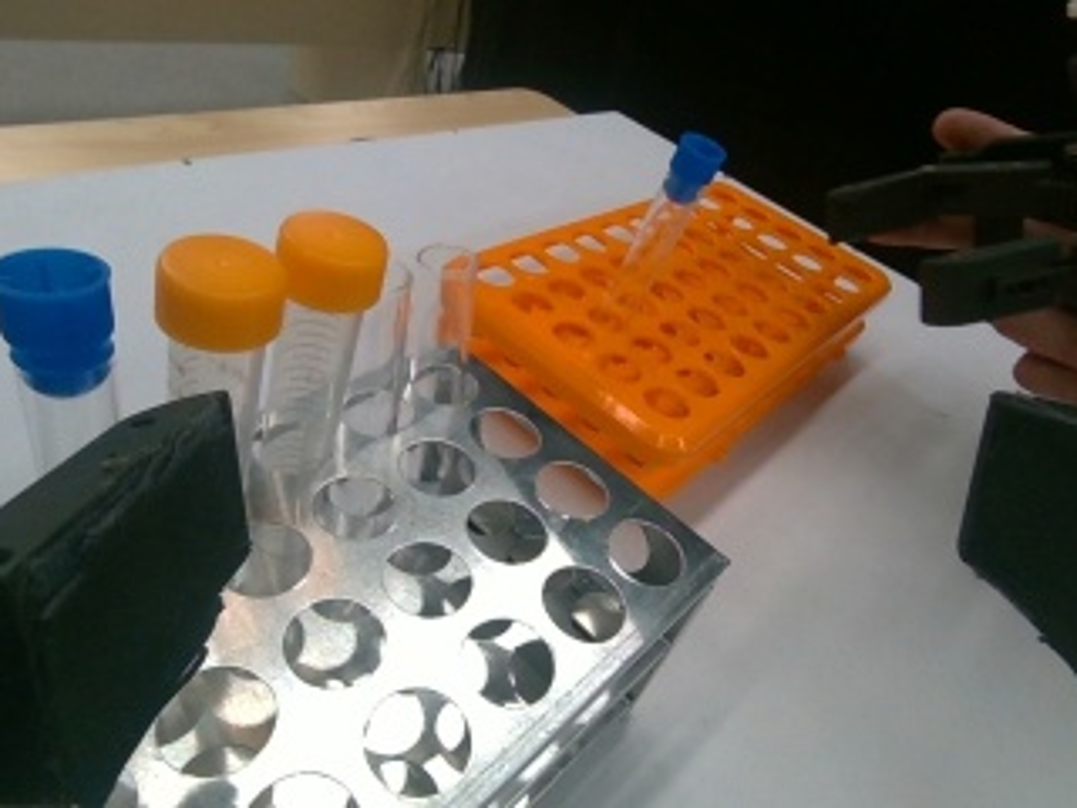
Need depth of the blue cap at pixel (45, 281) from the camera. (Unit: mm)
Roughly 115 mm.
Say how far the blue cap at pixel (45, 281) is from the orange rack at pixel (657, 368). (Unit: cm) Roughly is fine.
Roughly 21 cm.
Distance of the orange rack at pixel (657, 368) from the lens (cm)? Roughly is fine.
Roughly 28 cm.
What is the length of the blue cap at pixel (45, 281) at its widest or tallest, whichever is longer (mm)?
Roughly 24 mm.
